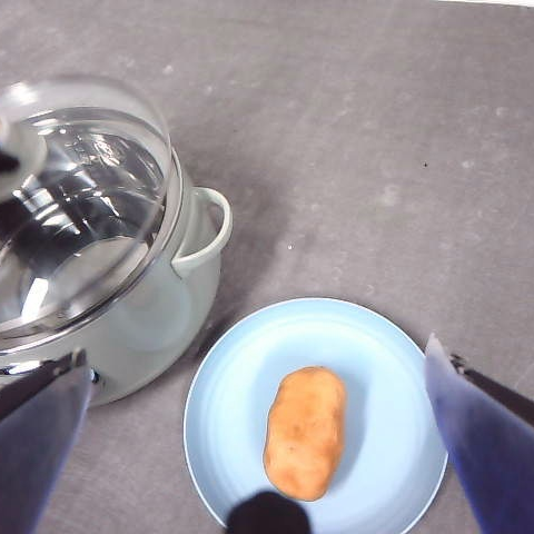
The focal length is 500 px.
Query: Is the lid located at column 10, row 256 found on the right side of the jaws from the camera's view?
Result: no
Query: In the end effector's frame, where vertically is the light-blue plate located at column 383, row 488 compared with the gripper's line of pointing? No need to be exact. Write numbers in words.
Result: down: eight inches
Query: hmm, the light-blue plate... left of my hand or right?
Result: right
